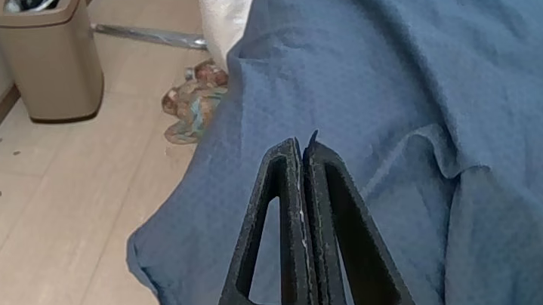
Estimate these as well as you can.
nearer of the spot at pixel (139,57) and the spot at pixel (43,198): the spot at pixel (43,198)
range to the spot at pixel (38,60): 1.22m
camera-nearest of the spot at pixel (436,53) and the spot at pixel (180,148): the spot at pixel (436,53)
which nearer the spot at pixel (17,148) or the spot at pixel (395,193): the spot at pixel (395,193)
